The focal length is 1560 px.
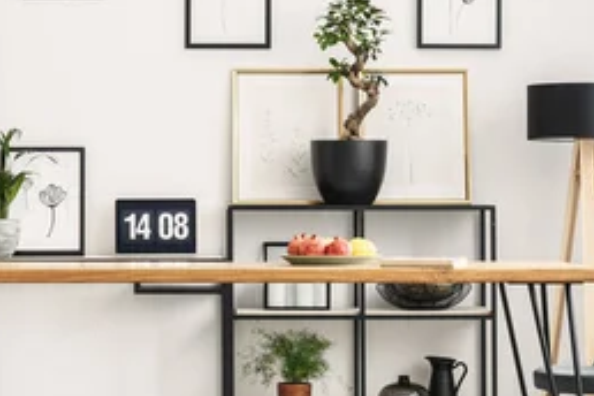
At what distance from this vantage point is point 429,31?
6.51m

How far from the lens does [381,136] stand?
6467mm

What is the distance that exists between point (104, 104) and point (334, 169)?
3.34ft

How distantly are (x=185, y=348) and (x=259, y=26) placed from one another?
53.9 inches

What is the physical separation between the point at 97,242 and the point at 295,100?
3.31ft

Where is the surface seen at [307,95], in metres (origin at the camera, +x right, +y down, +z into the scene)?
(0.04, -0.42, 6.46)

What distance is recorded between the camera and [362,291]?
6164 millimetres

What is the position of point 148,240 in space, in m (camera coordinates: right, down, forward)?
(-0.61, 0.17, 6.39)

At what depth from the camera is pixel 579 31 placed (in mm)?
6544

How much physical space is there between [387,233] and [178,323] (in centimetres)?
95

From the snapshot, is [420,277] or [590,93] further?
[590,93]

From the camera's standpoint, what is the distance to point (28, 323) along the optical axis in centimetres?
642

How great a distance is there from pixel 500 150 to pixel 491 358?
0.86m

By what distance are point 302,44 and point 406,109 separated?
505 mm

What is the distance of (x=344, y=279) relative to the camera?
14.7 ft

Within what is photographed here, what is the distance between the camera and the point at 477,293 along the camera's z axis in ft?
21.4

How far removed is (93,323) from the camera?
6.44 metres

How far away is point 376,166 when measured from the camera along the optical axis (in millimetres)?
6191

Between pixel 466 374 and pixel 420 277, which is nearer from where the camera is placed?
pixel 420 277

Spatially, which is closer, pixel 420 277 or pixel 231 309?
pixel 420 277

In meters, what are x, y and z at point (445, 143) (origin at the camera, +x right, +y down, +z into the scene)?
(0.61, -0.22, 6.48)
